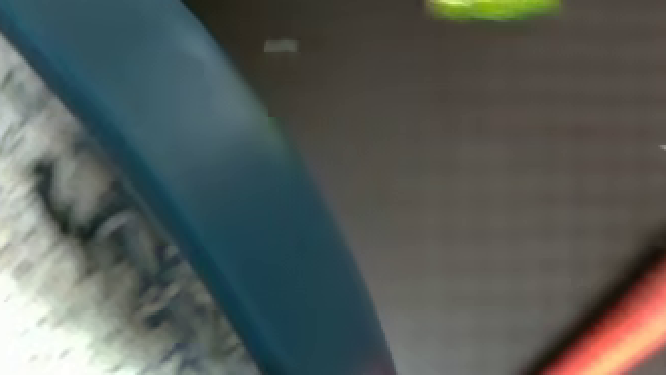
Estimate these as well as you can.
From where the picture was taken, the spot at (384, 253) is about 33.2 cm away.
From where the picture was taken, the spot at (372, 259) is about 33.1 cm away.
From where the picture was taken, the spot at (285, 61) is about 33.0 cm away.
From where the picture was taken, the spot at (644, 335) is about 31.2 cm away.
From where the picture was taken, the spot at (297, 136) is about 33.1 cm away.
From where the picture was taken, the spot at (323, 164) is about 33.1 cm away.
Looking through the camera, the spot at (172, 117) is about 6.7 cm away.
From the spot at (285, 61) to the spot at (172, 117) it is 26.8 cm.
